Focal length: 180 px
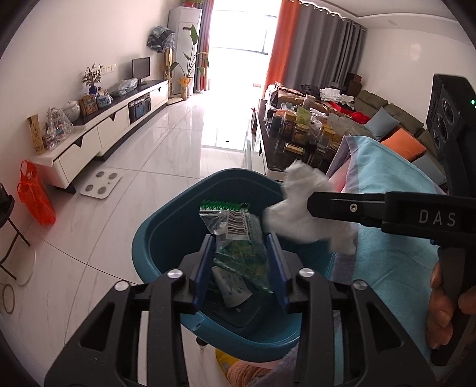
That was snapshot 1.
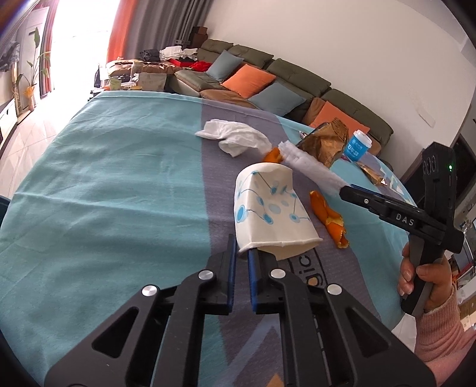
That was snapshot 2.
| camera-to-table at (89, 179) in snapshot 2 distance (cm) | 11.3 |
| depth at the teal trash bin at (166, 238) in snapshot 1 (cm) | 18.1 |
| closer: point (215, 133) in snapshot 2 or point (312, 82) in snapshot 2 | point (215, 133) in snapshot 2 |
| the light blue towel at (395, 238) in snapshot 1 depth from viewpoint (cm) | 11.9 |
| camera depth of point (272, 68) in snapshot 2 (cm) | 151.4 |
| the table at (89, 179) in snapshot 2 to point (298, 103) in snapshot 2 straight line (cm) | 153.7 |
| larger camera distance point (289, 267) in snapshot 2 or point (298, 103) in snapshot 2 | point (298, 103) in snapshot 2 |
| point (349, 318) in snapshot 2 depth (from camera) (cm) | 4.9 |
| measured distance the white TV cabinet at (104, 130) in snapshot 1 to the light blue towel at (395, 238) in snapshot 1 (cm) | 158.4 |
